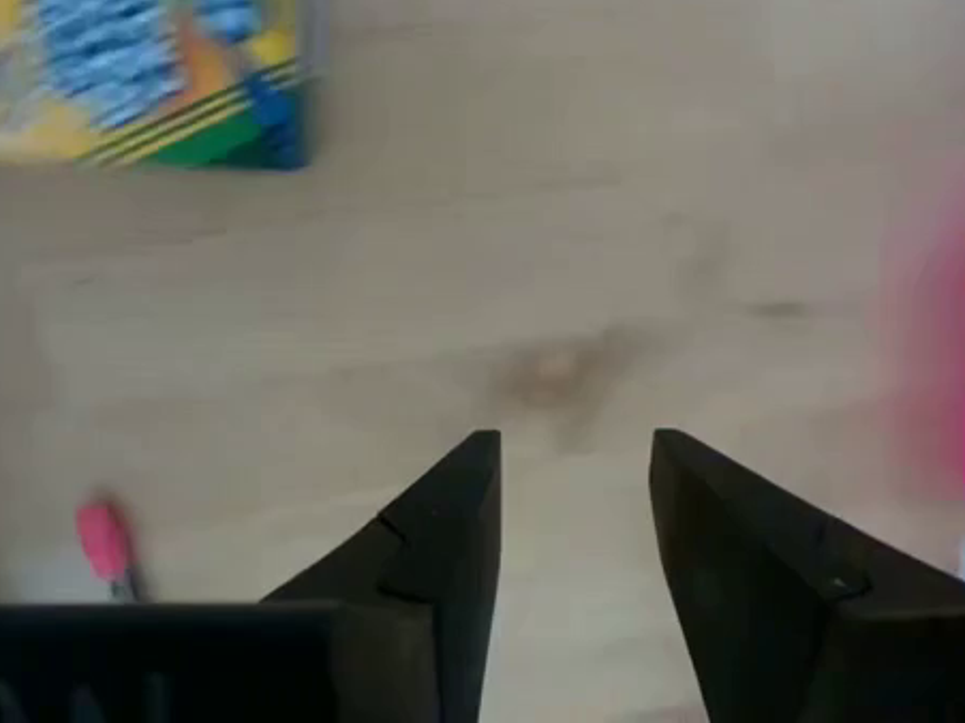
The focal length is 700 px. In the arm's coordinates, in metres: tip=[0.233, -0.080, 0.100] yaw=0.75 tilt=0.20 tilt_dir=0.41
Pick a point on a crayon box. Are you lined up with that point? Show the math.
Crayon box: at (75, 50)
Going straight down, the gripper lands at: (470, 261)
Offset right in the picture ~ -0.087 m
Offset up in the picture ~ 0.061 m
Picture right, in the arm's axes = (cos(yaw), sin(yaw)) = (cos(0.75), sin(0.75)) = (0.732, 0.682)
Picture up, in the arm's axes = (-sin(yaw), cos(yaw)) = (-0.682, 0.732)
Move = offset right * picture right + offset up * picture up = -0.087 * (0.732, 0.682) + 0.061 * (-0.682, 0.732) = (-0.105, -0.015) m
Goal = tip + move = (0.233, -0.080) + (-0.105, -0.015) = (0.128, -0.095) m
Distance to move = sqrt((-0.105)**2 + (-0.015)**2) = 0.106 m
Lined up (within 0.02 m)? 0.106 >= 0.02, so no
